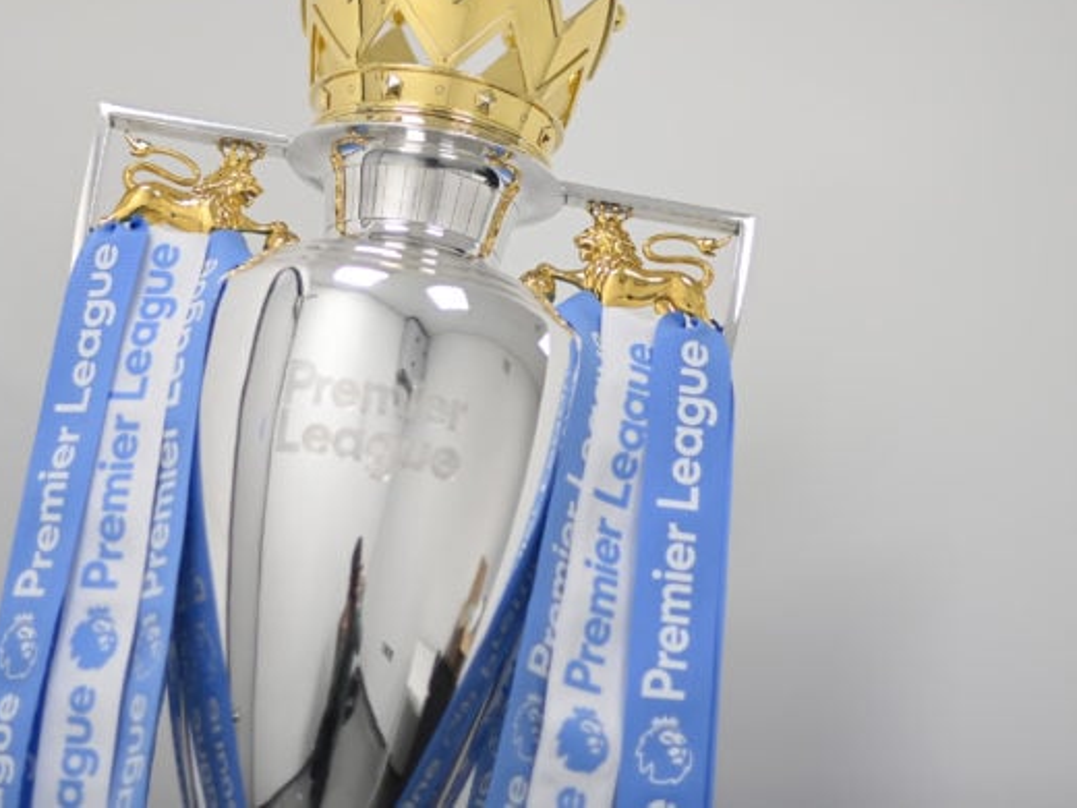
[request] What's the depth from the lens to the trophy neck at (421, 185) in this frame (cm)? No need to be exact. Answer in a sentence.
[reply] The range from the camera to the trophy neck at (421, 185) is 131 centimetres.
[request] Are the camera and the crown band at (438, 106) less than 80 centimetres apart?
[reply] No.
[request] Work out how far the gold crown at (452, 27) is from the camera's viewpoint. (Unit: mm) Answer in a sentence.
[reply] The estimated depth of the gold crown at (452, 27) from the camera is 1321 millimetres.
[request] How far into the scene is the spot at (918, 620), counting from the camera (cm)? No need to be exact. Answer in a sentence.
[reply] The distance between the lens and the spot at (918, 620) is 155 centimetres.
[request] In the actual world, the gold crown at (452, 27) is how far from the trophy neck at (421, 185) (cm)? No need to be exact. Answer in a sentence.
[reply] As the crow flies, the gold crown at (452, 27) to the trophy neck at (421, 185) is 10 centimetres.
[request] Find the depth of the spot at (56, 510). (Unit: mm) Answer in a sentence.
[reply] In camera coordinates, the spot at (56, 510) has a depth of 1364 millimetres.
